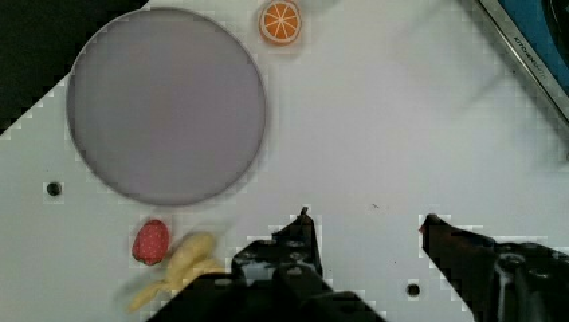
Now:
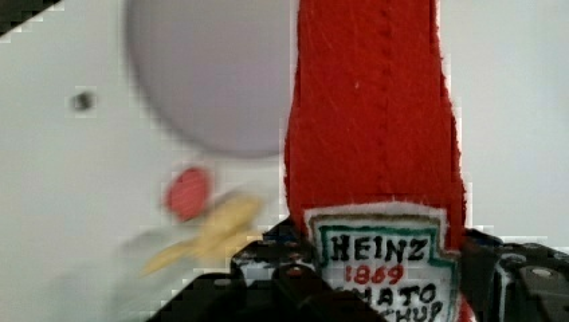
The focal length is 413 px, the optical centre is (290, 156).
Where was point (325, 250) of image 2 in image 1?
moved
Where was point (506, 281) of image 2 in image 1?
on the gripper
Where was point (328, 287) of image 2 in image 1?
on the gripper
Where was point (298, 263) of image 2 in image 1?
on the gripper
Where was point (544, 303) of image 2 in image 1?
on the gripper
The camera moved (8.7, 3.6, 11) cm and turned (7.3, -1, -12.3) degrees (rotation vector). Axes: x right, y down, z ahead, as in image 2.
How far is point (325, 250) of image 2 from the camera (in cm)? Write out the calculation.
In image 1: it moved, so can't triangulate
Depth by eye ≈ 12.3 cm
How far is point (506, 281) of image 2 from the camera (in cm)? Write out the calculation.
In image 1: it moves with the camera, so can't triangulate
Depth by eye ≈ 11.5 cm
